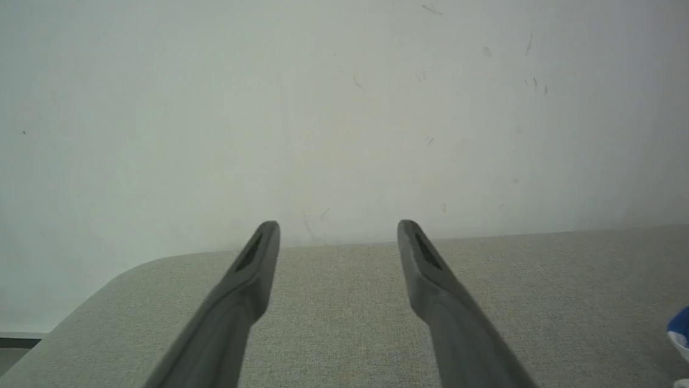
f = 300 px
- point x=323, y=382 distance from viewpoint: 243 millimetres
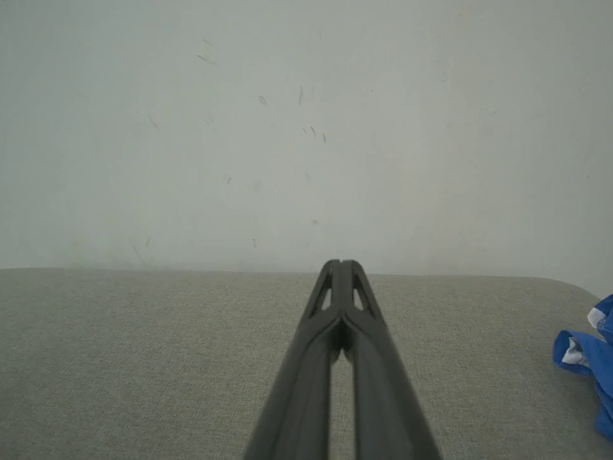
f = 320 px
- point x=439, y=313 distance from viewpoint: 375 millimetres
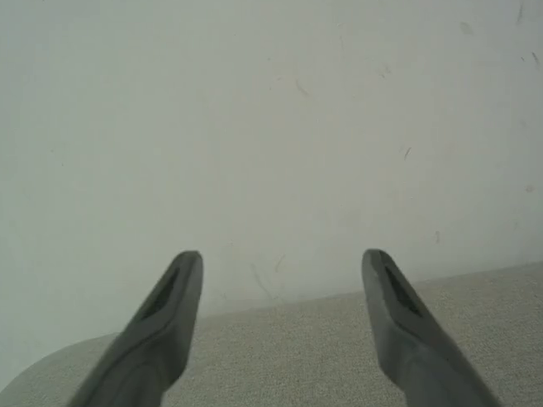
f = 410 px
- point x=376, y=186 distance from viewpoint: 540 millimetres
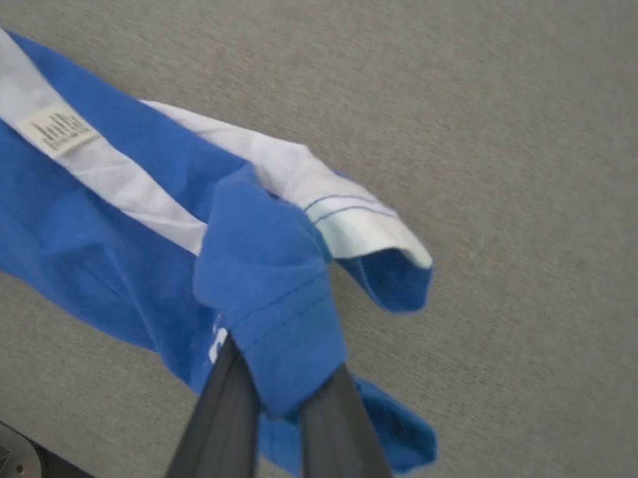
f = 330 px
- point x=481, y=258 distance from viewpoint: 209 millimetres
